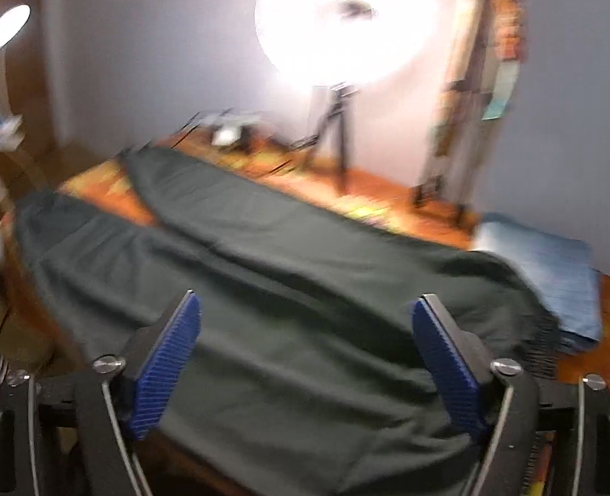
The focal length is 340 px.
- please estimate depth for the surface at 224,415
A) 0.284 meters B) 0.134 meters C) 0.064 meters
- A
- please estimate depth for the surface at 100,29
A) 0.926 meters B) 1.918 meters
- A
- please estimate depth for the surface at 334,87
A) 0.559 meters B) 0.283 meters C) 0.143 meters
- A
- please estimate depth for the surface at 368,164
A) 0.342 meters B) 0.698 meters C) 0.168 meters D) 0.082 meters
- B
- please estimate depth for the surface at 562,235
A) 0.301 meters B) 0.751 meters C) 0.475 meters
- C
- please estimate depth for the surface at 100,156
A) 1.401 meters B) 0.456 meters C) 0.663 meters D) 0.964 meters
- A
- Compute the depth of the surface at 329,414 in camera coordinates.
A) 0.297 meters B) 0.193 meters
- A
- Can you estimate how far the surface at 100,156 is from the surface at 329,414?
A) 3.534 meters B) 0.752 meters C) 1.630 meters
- C
